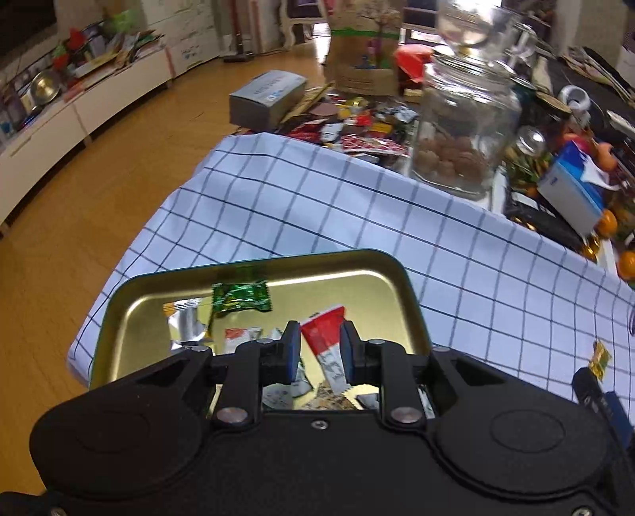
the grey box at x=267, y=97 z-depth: 382 mm
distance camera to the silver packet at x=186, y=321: 250 mm
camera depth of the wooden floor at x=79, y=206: 865 mm
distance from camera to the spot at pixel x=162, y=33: 1327 mm
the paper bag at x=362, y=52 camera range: 427 mm
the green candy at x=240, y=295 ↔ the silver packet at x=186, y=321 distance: 58 mm
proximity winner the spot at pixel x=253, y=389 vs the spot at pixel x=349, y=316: the spot at pixel x=253, y=389
